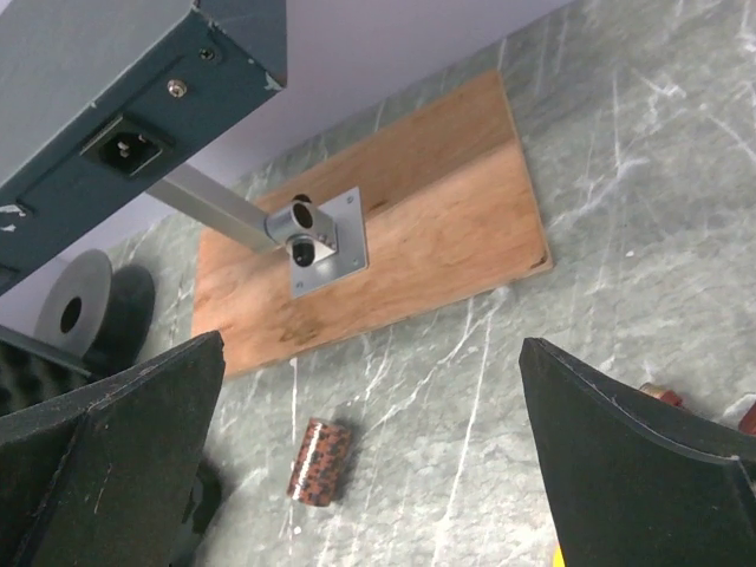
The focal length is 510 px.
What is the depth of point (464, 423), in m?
0.409
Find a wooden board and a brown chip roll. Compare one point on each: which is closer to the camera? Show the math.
Wooden board: at (437, 171), depth ≈ 49.7 cm
Brown chip roll: at (326, 443), depth ≈ 43.6 cm
Comparison: 43.6 < 49.7
Closer: brown chip roll
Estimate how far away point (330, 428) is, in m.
0.440
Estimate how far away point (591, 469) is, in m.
0.096
